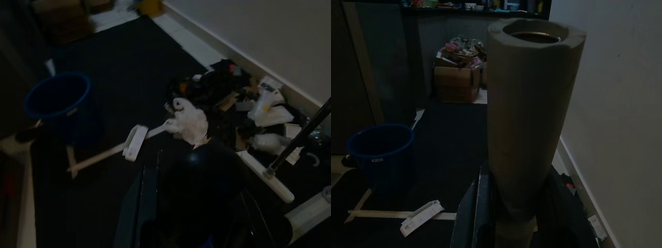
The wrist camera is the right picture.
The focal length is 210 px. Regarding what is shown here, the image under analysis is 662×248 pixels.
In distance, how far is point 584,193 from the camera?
83.1cm

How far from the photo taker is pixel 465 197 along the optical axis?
0.255 ft

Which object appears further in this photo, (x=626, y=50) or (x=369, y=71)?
(x=369, y=71)

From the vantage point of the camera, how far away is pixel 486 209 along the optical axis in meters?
0.067

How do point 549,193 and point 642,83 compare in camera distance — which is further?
point 642,83

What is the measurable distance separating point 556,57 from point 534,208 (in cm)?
5.9

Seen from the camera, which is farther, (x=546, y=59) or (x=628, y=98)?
(x=628, y=98)

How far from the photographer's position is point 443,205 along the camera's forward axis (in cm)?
80.5

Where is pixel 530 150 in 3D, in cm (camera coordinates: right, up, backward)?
(1.0, -0.9, -6.4)

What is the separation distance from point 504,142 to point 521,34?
0.038 meters

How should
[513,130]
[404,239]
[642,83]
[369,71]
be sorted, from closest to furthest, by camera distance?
[513,130], [642,83], [404,239], [369,71]

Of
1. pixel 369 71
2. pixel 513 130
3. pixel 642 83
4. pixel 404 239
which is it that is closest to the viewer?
pixel 513 130

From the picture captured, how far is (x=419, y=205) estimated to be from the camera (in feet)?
2.622

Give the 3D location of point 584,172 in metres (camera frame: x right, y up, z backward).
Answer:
(0.359, -0.212, -0.867)

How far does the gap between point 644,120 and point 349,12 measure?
986 millimetres

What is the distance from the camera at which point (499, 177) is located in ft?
0.246

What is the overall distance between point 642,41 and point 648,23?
0.142 feet

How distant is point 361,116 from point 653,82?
1059 millimetres

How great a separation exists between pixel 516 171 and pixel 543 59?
0.037m

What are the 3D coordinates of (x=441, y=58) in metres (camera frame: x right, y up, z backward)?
(-0.417, 0.472, -1.591)

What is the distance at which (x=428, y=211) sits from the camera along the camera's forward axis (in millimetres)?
762

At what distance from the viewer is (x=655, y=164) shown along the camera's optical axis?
1.679 feet

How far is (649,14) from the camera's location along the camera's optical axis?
545 millimetres
